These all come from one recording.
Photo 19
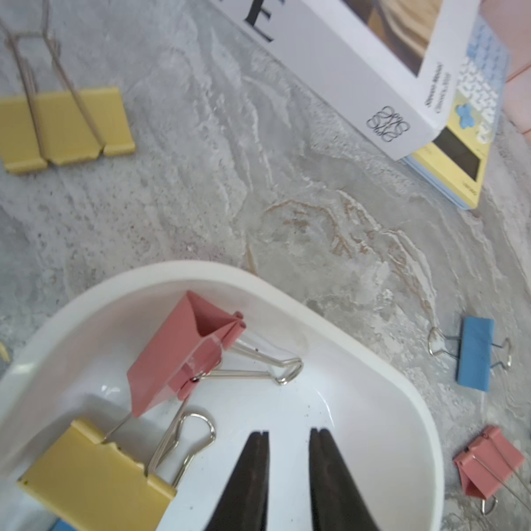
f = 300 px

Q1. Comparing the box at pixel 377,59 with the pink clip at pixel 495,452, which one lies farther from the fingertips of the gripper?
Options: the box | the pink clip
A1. the pink clip

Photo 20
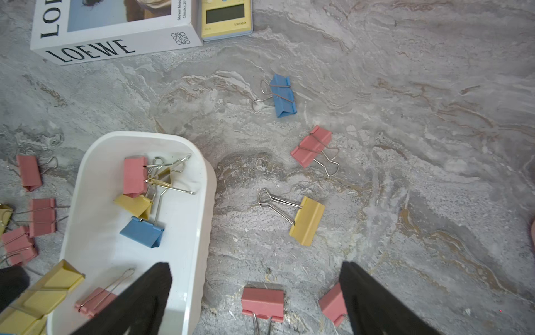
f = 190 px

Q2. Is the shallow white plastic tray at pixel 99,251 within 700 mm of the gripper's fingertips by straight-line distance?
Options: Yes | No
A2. Yes

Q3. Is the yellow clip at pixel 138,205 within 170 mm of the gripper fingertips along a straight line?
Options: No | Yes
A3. No

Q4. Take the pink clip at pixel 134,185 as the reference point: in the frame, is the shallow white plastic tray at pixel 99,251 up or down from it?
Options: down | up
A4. down

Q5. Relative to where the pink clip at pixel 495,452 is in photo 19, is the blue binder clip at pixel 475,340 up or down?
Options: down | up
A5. up

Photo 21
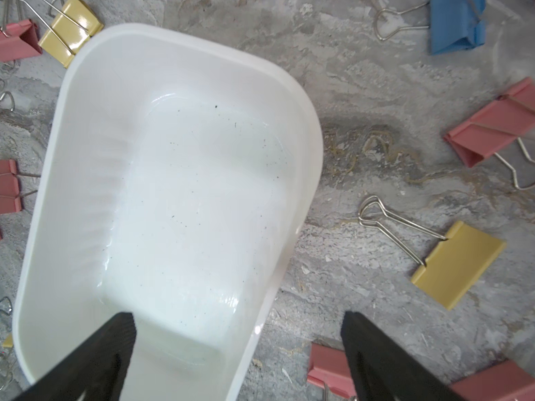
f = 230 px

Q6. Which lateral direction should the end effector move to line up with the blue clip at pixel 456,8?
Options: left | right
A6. right

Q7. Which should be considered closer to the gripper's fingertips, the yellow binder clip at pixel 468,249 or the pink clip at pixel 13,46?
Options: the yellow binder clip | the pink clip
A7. the yellow binder clip

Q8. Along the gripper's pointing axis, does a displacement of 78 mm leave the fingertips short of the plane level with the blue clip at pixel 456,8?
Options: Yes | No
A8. Yes

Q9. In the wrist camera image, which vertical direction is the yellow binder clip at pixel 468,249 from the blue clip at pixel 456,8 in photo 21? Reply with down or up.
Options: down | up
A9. down

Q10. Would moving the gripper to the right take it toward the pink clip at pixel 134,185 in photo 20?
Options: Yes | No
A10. No

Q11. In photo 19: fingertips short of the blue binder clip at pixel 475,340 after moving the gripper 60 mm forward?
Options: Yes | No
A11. Yes

